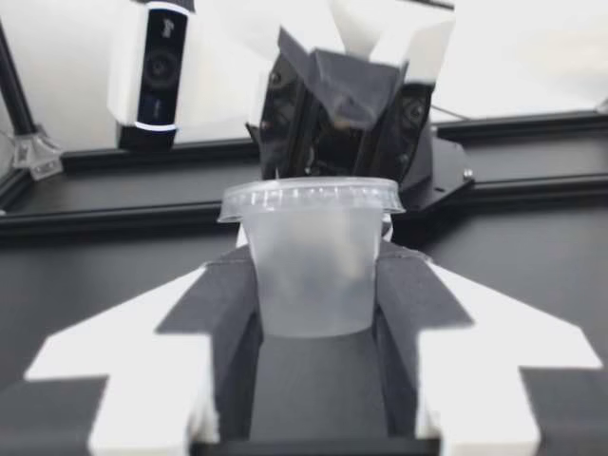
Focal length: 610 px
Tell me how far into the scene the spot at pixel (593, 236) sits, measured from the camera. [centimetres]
That's 52.2 centimetres.
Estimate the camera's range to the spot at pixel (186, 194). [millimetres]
Close to 678 millimetres.
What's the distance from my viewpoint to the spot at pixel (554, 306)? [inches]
It's 17.6 inches away.
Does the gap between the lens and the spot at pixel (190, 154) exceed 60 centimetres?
Yes
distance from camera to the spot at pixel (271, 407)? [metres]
The camera is 0.393 metres from the spot at pixel (271, 407).
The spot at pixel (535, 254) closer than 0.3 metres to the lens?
No
